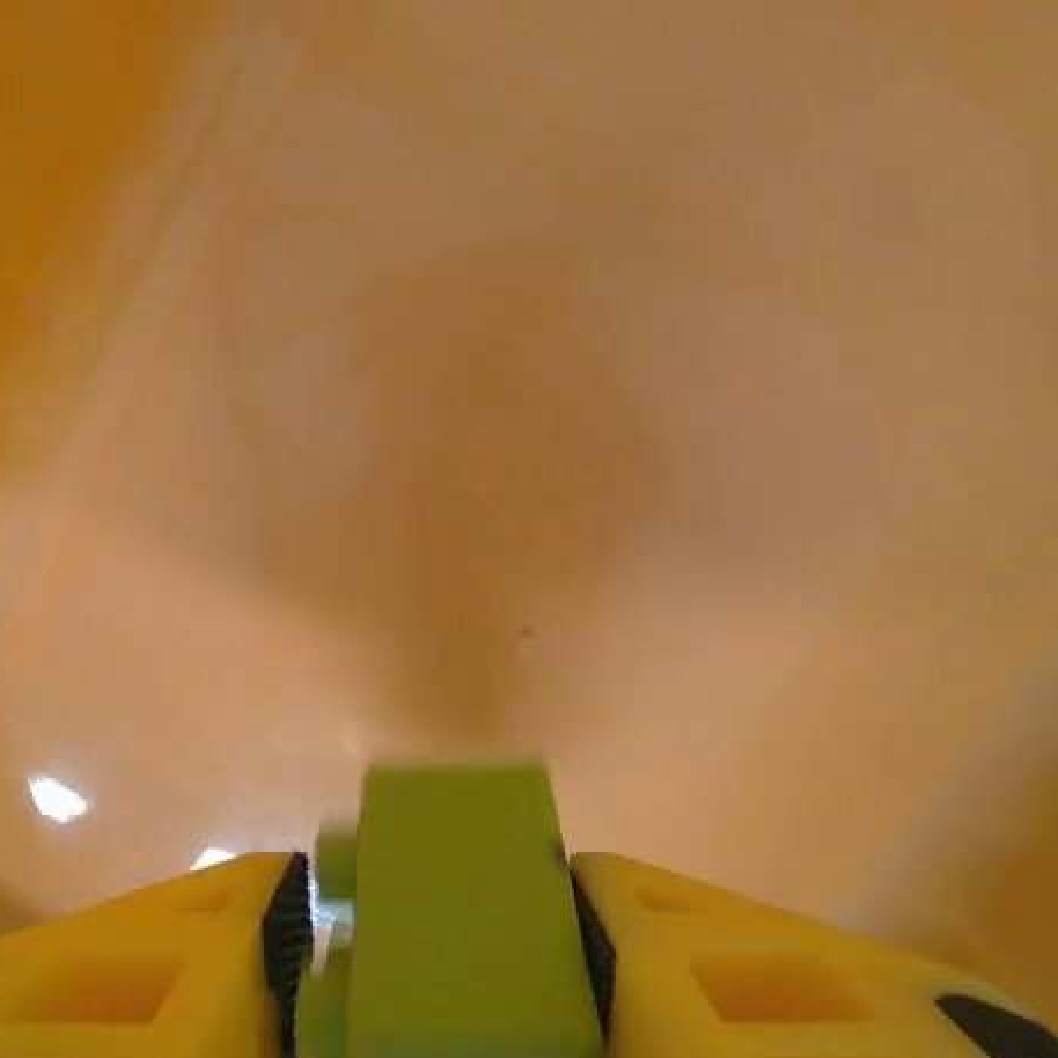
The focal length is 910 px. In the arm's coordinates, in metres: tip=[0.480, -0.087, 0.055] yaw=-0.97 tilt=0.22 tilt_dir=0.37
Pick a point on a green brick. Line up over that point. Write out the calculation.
Green brick: at (468, 985)
Going straight down, the gripper lands at: (430, 894)
Gap right in the picture ≈ 0.003 m
Gap up in the picture ≈ 0.006 m, ignoring height (the point only appears below the landing spot because of the viewpoint)
Picture right, in the arm's axes = (cos(yaw), sin(yaw)) = (cos(-0.97), sin(-0.97)) = (0.565, -0.825)
Picture up, in the arm's axes = (-sin(yaw), cos(yaw)) = (0.825, 0.565)
Move = gap right · picture right + gap up · picture up = 0.003 · (0.565, -0.825) + 0.006 · (0.825, 0.565) = (0.007, 0.001) m
Goal = tip + move = (0.480, -0.087) + (0.007, 0.001) = (0.487, -0.086) m
Length of the move = √(0.007² + 0.001²) = 0.007 m
Lined up to begin with (within 0.02 m)? 0.007 < 0.02, so yes
